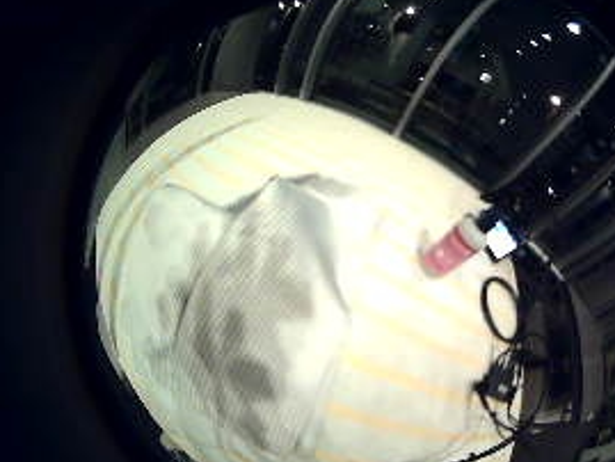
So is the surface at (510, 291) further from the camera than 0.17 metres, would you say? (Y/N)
Y.
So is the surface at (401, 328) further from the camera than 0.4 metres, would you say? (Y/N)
N.
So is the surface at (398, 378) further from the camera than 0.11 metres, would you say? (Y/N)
Y.
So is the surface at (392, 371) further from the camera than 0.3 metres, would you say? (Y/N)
N.
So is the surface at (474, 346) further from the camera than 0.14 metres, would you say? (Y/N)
Y.
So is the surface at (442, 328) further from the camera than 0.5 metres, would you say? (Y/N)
N.
